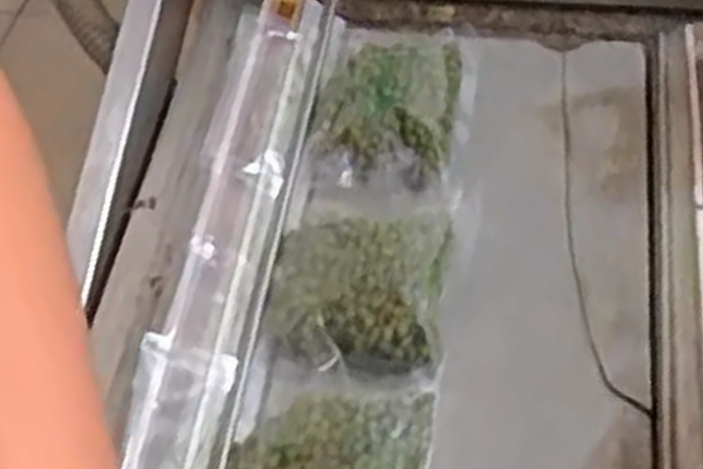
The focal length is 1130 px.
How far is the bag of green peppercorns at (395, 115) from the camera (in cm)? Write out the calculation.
Edge pixels: (394, 39), (394, 191)
Real span ≈ 7.6 cm
Span in pixels = 191 − 39 = 152 px
Depth = focal length × real span ÷ span in pixels = 1130 × 7.6 ÷ 152 = 56.5 cm
